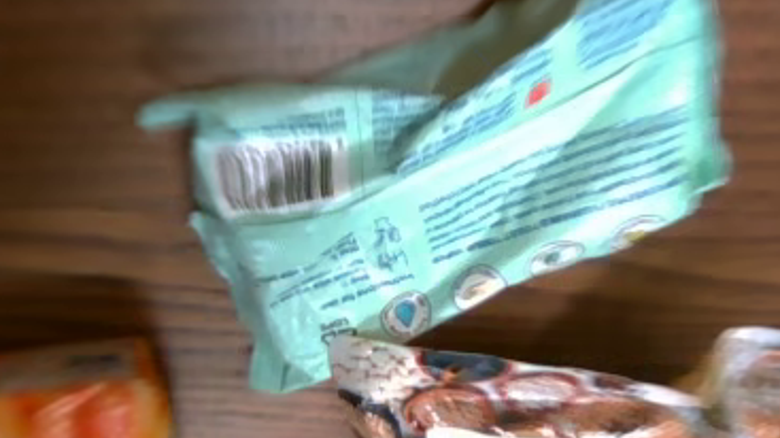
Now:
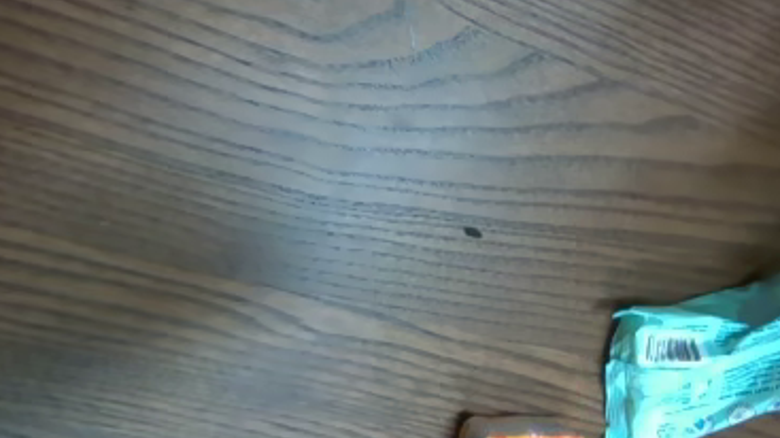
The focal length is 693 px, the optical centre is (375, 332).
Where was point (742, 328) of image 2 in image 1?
[427, 106]
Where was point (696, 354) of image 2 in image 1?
[325, 179]
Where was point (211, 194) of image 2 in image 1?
out of view
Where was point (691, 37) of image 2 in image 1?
out of view
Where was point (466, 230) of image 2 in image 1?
out of view
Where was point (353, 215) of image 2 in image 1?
out of view
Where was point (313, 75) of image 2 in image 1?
out of view
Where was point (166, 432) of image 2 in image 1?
out of view
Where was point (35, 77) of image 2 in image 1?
out of view
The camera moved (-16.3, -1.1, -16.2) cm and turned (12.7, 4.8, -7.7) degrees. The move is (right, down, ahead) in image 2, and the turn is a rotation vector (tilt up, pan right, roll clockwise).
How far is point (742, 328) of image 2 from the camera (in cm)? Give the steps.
Match in image 1: (427, 106)
Lens distortion: small
Corrected for the turn = (427, 106) rotated by (-12.7, -4.8, 7.7) degrees = (386, 272)
Parallax in x = 386 - 742 = -356 px
Pixels from centre = 386 - 375 = 11 px
Depth = (focal length · move right - pixels from centre · move ahead) / parallax = (693 · (-16.3) - 11 · (-16.2)) / (-356) = (-11295.9 - (-178.2)) / (-356) = -11117.7 / (-356) = 31.2 cm
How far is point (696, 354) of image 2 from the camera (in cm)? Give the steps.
Match in image 1: (325, 179)
Lens distortion: small
Corrected for the turn = (325, 179) rotated by (-12.7, -4.8, 7.7) degrees = (279, 325)
Parallax in x = 279 - 696 = -417 px
Pixels from centre = 279 - 375 = -96 px
Depth = (focal length · move right - pixels from centre · move ahead) / parallax = (693 · (-16.3) - (-96) · (-16.2)) / (-417) = (-11295.9 - 1555.2) / (-417) = -12851.1 / (-417) = 30.8 cm
